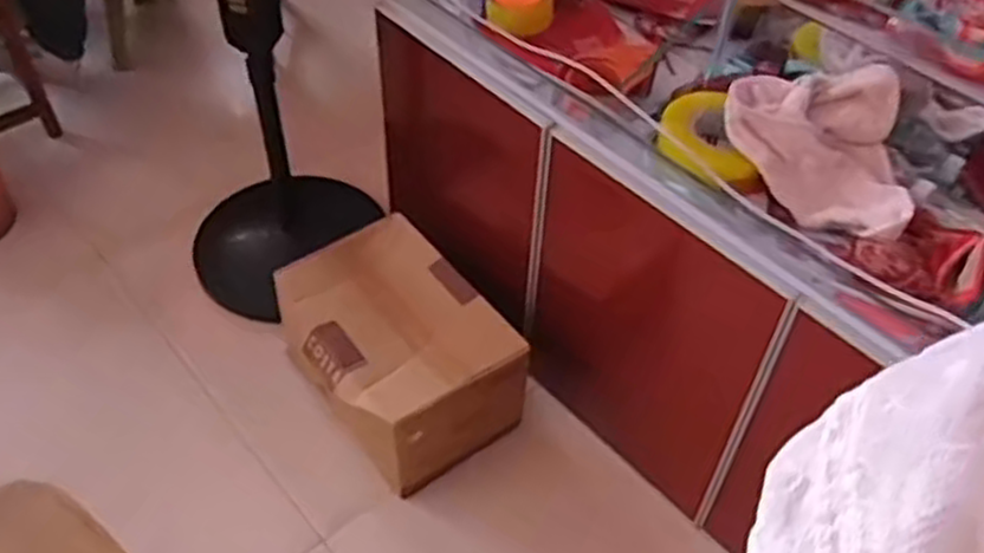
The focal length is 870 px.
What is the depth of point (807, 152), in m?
0.989
